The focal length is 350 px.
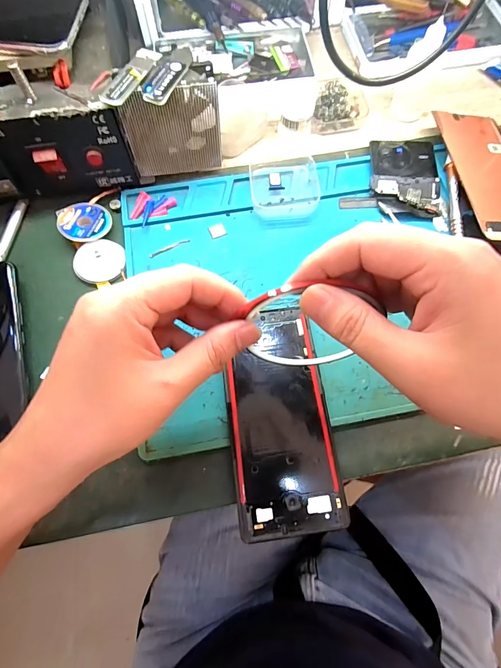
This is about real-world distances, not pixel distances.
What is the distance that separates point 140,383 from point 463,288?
0.467 feet

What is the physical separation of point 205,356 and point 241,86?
333 mm

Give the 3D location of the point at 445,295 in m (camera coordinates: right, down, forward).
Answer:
(0.078, -0.015, 0.138)

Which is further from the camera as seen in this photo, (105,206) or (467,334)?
(105,206)

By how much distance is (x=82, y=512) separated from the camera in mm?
243

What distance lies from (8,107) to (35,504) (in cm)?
27.8

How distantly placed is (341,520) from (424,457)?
7.8 centimetres

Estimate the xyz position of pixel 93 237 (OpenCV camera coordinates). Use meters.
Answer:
(-0.140, -0.086, 0.308)

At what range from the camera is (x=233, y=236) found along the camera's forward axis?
32.0 centimetres

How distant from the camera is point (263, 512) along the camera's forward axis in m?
0.235

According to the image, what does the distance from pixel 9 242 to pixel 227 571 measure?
1.361 feet

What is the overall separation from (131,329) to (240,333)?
5.8 centimetres

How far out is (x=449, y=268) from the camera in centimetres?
13.5

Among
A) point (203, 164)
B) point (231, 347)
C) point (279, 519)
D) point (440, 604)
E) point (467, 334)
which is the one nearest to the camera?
point (467, 334)

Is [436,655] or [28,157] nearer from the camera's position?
[28,157]

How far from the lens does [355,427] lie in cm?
26.4

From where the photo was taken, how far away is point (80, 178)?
31.2cm

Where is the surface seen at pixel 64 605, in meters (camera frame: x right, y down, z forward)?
(-0.479, 0.699, 0.892)

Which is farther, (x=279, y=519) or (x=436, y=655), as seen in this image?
(x=436, y=655)

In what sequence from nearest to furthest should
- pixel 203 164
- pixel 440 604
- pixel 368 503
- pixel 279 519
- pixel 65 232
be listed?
pixel 279 519 < pixel 65 232 < pixel 203 164 < pixel 440 604 < pixel 368 503

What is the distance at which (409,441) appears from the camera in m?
0.261

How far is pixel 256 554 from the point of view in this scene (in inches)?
16.20

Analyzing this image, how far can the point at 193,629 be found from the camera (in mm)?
378
